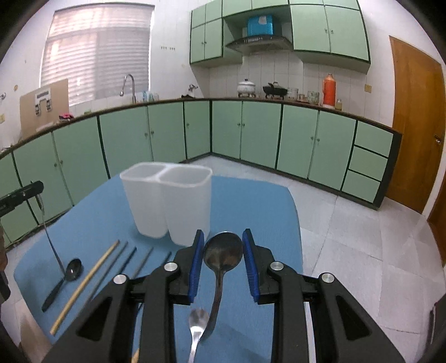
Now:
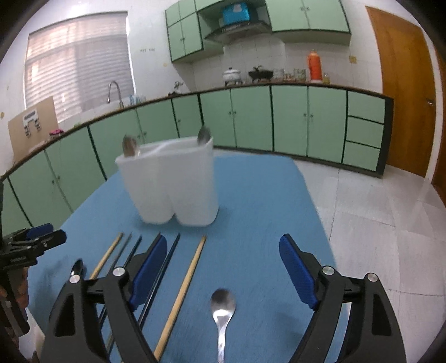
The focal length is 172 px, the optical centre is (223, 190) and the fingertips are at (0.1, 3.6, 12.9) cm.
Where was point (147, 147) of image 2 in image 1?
[152, 164]
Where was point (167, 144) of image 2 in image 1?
[171, 167]
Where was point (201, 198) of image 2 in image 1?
[194, 225]
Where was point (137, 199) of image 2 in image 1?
[135, 213]
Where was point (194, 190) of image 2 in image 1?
[189, 217]
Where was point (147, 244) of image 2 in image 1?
[141, 256]
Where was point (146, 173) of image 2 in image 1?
[147, 194]
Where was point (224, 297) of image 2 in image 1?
[200, 314]
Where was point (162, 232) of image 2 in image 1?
[155, 248]
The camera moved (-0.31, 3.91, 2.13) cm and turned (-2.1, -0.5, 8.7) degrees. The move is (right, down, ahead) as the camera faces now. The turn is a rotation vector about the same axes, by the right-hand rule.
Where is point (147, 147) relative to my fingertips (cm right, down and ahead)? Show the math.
Match in image 1: (152, 164)
Lens distortion: too large to triangulate
Depth by eye: about 27.6 cm
Right of the camera: about -13.4 cm
Down from the camera: about -7.7 cm
From the fingertips = (right, down, depth) - fingertips = (-13.4, -7.7, 27.6) - (0.1, 3.6, 12.9) = (-13.5, -11.3, 14.7) cm
Between the fingers? no
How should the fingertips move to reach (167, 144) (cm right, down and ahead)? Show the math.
Match in image 1: (171, 167)
Lens distortion: too large to triangulate
Depth by eye: about 25.2 cm
Right of the camera: about -8.8 cm
Down from the camera: about -7.3 cm
From the fingertips = (right, down, depth) - fingertips = (-8.8, -7.3, 25.2) - (0.1, 3.6, 12.9) = (-8.9, -10.9, 12.3) cm
Between the fingers? no
